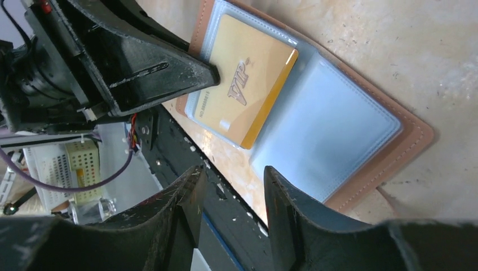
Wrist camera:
Is the gripper to the left of the gold card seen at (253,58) in the image? (Y/N)
Y
Does the TCP fall short of the gold card after 10 cm along its heading? (Y/N)
N
